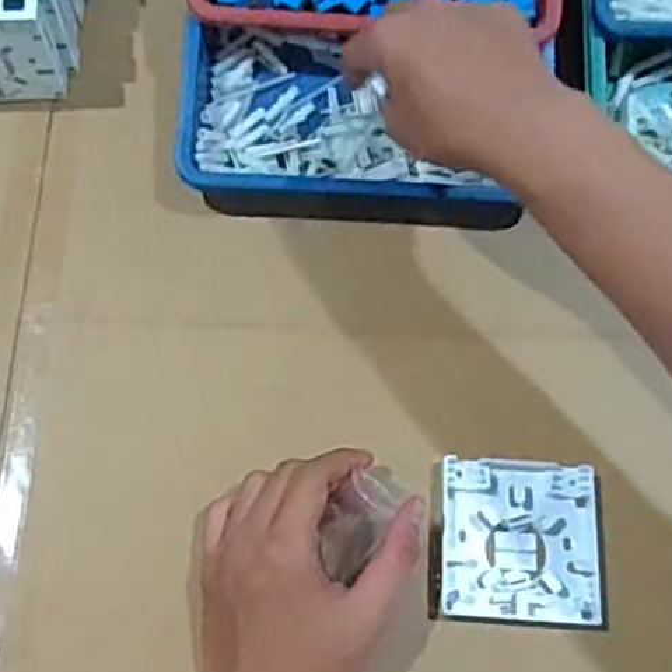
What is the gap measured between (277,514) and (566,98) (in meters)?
0.251

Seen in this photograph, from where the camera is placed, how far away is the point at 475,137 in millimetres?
435

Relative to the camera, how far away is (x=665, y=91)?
1.991 feet

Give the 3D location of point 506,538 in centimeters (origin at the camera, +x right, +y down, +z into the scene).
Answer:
(9.6, 11.3, 52.4)

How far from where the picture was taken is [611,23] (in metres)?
0.569

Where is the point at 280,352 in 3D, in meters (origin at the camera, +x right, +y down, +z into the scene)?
(-0.035, 0.009, 0.576)

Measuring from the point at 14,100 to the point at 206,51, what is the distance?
138 mm

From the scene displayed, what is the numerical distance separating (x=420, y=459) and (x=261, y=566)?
0.138m

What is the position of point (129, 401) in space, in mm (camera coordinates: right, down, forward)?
(-128, 39, 567)

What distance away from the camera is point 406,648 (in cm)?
50.7

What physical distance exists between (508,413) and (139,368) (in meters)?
0.230

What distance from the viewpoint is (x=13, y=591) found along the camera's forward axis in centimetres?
52.4

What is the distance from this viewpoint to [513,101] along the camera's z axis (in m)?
0.426

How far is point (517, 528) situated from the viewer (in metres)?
0.526

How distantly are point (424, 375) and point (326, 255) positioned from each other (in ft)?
0.323

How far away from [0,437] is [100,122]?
0.220 m

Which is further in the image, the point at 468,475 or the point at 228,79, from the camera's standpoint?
the point at 228,79

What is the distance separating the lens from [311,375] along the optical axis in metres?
0.575

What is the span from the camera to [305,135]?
1.958 feet
